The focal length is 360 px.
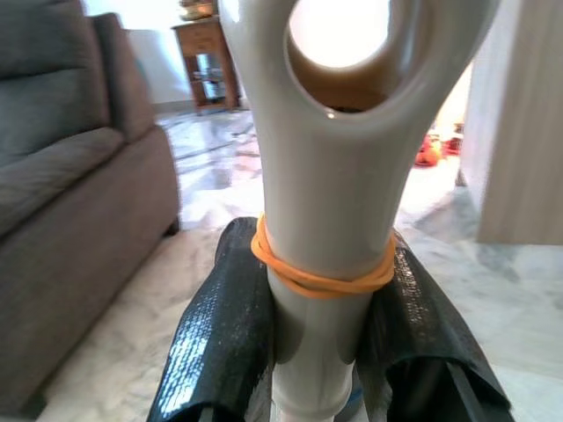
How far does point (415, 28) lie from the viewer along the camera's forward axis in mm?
64

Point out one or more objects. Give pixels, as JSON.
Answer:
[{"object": "orange rubber band", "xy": [320, 280]}]

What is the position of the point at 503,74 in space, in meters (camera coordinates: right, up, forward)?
(0.593, 0.361, 0.960)

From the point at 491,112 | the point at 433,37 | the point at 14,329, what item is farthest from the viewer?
the point at 491,112

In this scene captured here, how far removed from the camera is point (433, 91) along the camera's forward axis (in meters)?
0.07

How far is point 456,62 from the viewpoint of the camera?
0.230ft

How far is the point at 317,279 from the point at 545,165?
119.1cm

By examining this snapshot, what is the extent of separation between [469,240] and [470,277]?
18.4 cm

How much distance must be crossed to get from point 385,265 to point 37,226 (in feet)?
3.27

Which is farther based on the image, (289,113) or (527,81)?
(527,81)

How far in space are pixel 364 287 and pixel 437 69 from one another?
1.75 inches

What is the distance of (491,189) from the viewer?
107.5 cm

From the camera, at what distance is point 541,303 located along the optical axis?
97.0 cm

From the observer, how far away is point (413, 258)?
80 millimetres

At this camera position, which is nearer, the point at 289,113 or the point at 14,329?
the point at 289,113

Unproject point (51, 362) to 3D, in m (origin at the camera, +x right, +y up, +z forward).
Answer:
(-0.600, -0.401, 0.930)

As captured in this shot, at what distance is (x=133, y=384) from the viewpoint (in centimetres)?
96.3

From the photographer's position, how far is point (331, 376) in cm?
8.2
